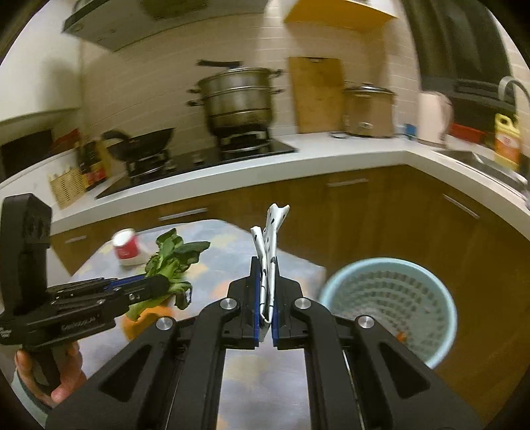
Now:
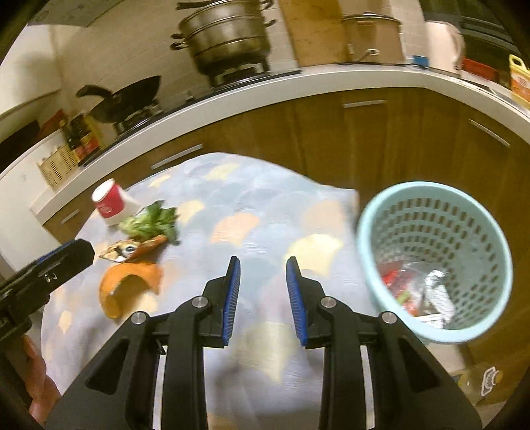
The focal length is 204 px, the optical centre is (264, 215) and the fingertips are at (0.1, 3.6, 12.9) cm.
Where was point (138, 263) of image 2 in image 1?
[156, 306]
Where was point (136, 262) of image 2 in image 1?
[154, 306]
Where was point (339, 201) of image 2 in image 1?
[307, 278]
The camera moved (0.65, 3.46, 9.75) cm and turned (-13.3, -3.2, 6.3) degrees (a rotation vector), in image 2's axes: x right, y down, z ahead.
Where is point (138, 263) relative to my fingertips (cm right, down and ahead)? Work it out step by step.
Match in image 1: (156, 306)
Lens distortion: noticeable, but triangulation still works here
Corrected for the turn = (156, 306) rotated by (13.3, 3.2, -6.3) degrees = (185, 262)
Parallax in x = 185 - 138 = 47 px
Pixels from centre = 185 - 264 = -79 px
Depth = (focal length * move right - pixels from centre * move ahead) / parallax = (204 * 0.65 - (-79) * 9.75) / 47 = (132.6 - (-770.25)) / 47 = 902.85 / 47 = 19.2 cm
Right of the camera: about -14.0 cm
Down from the camera: about 5.4 cm
Offset = (right, down, depth) - fingertips = (-14.0, 5.4, 19.2) - (0.1, 3.6, 12.9) = (-14.1, 1.8, 6.3) cm
Would closing now pinch that exact spot? no
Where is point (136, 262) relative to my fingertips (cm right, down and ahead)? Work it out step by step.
Match in image 1: (154, 306)
Lens distortion: noticeable, but triangulation still works here
Corrected for the turn = (154, 306) rotated by (13.3, 3.2, -6.3) degrees = (183, 262)
Parallax in x = 183 - 136 = 47 px
Pixels from centre = 183 - 264 = -81 px
Depth = (focal length * move right - pixels from centre * move ahead) / parallax = (204 * 0.65 - (-81) * 9.75) / 47 = (132.6 - (-789.75)) / 47 = 922.35 / 47 = 19.6 cm
Right of the camera: about -14.6 cm
Down from the camera: about 5.3 cm
Offset = (right, down, depth) - fingertips = (-14.6, 5.3, 19.6) - (0.1, 3.6, 12.9) = (-14.7, 1.7, 6.7) cm
Would closing now pinch that exact spot? no
